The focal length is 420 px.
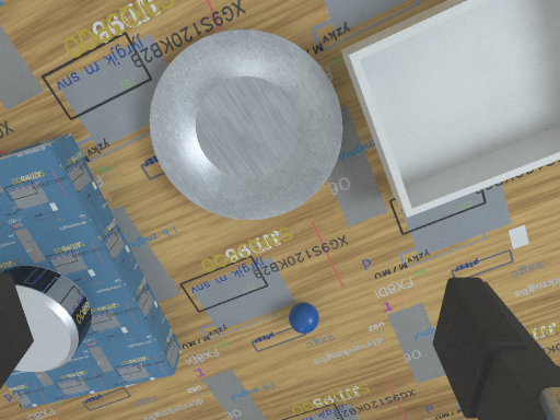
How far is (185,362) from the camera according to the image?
0.424 m

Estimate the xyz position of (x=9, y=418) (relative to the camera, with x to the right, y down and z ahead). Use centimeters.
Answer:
(-29.3, 22.6, 45.8)

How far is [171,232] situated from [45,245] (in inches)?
3.78

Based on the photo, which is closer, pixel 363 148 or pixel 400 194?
pixel 400 194

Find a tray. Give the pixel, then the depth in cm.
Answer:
(461, 96), 31.0 cm

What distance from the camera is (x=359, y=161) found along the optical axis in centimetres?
33.5

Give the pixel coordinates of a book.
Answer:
[94, 257]

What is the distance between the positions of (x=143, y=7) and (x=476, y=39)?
0.231 m

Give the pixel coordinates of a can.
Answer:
(50, 316)

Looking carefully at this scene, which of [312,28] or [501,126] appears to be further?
[501,126]

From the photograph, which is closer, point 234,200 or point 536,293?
point 234,200

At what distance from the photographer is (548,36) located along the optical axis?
29.3 centimetres

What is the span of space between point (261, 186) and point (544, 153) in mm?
204

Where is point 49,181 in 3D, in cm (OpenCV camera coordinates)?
(-16.8, -2.1, 30.7)

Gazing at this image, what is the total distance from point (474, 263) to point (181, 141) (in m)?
0.271

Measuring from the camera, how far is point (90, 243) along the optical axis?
32.9 cm

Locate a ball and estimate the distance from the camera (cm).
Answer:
[303,317], 36.9 cm

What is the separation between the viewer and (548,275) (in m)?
0.379

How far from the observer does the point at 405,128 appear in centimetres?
32.0

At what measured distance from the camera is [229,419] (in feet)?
1.503

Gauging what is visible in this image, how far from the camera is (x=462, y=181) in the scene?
31.1cm

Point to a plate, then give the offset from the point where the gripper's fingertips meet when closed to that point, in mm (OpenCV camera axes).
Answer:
[246, 125], offset (-13, -90, 210)
